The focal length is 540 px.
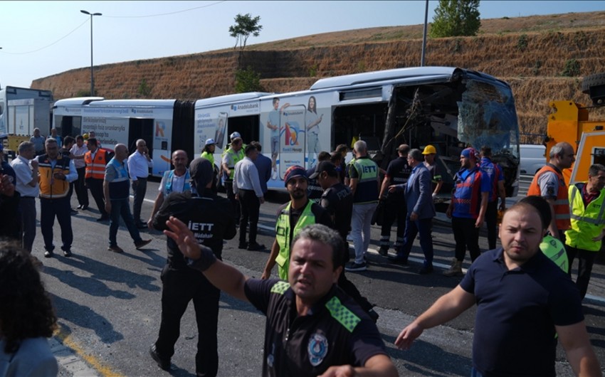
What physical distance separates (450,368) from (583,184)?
2971mm

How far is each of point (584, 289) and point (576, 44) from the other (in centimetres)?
3895

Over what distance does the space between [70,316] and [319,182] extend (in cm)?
308

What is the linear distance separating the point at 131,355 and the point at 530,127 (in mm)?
31578

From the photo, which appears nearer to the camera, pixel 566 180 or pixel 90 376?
pixel 90 376

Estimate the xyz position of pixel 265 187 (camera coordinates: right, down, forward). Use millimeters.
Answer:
(-685, -20, 9844)

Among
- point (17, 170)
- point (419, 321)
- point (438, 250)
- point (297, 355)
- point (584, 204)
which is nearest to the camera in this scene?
point (297, 355)

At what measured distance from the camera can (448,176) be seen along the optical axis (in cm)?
1219

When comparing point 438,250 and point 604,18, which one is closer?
point 438,250

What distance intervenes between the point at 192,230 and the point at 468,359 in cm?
273

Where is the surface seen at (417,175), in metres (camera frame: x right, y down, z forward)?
(1.69, -0.19, 7.89)

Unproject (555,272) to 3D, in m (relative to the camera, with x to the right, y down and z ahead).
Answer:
(1.27, 0.42, 2.70)

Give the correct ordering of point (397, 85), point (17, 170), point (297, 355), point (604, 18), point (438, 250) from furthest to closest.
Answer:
1. point (604, 18)
2. point (397, 85)
3. point (438, 250)
4. point (17, 170)
5. point (297, 355)

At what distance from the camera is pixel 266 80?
5194 cm

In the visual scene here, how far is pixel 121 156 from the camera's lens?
8820 millimetres

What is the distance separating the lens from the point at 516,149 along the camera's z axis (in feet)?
38.4

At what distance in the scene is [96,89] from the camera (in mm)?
70625

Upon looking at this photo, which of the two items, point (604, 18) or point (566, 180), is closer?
point (566, 180)

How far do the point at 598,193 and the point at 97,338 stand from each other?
5.46 meters

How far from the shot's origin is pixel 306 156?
13.5 meters

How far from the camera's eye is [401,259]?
26.6 ft

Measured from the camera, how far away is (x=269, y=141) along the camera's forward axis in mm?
14727

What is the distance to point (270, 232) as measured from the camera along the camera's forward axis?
34.1ft
